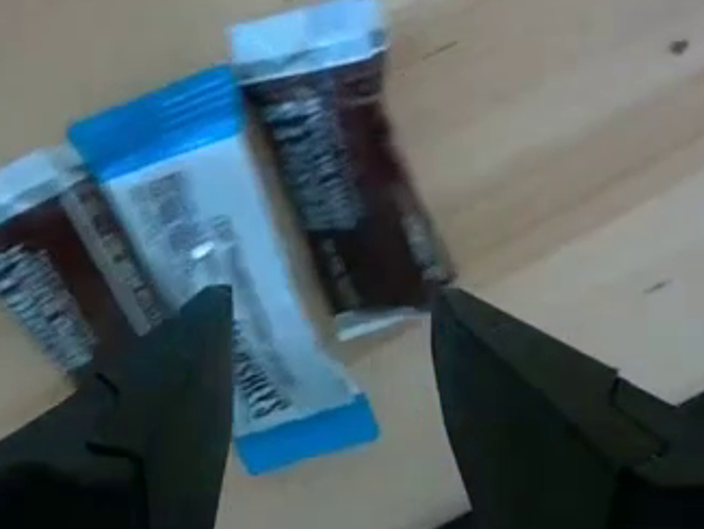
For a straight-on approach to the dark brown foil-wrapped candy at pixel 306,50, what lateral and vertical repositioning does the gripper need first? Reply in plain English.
You point straight at the dark brown foil-wrapped candy at pixel 306,50 after moving 0.4 cm left and 3.5 cm up.
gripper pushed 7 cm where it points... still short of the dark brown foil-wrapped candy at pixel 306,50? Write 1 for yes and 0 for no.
0
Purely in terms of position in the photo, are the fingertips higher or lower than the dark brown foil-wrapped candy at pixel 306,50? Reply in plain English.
The fingertips are lower in the photo.
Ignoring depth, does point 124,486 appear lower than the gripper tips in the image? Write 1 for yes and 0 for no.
1.
